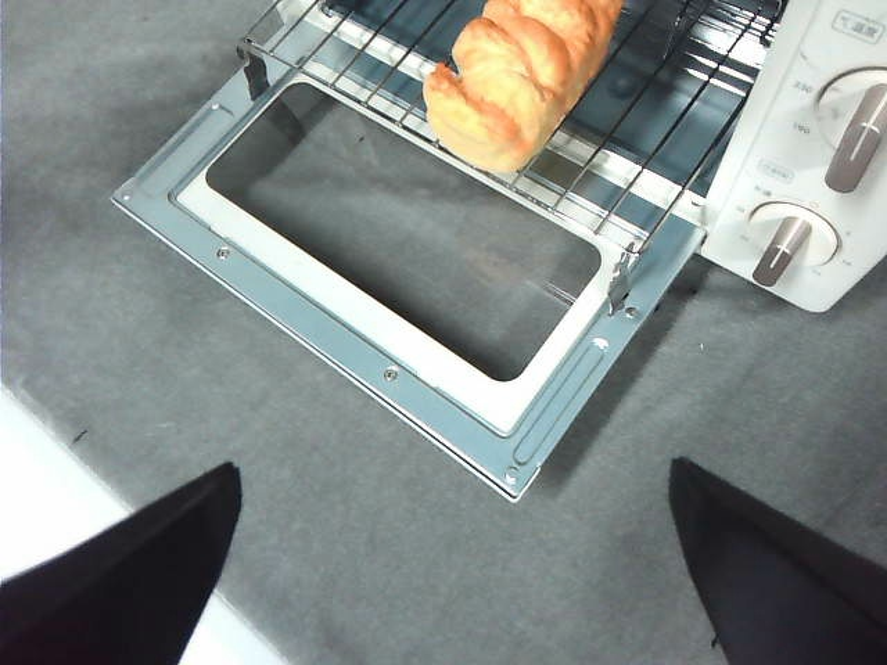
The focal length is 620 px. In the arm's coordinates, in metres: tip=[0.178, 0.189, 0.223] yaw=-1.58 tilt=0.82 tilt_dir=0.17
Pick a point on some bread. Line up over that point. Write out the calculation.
Bread: pixel (520, 69)
Spot straight below the gripper: (530, 565)
Gap right in the picture ≈ 0.013 m
Gap up in the picture ≈ 0.184 m
Picture right, in the arm's axes = (cos(yaw), sin(yaw)) = (cos(-1.58), sin(-1.58)) = (-0.009, -1.000)
Picture up, in the arm's axes = (-sin(yaw), cos(yaw)) = (1.000, -0.009)
Move = gap right * picture right + gap up * picture up = 0.013 * (-0.009, -1.000) + 0.184 * (1.000, -0.009) = (0.184, -0.015) m
Goal = tip + move = (0.178, 0.189) + (0.184, -0.015) = (0.362, 0.174) m
Distance to move = sqrt(0.184^2 + (-0.015)^2) = 0.185 m
Lined up to begin with (within 0.02 m)? 0.185 >= 0.02, so no
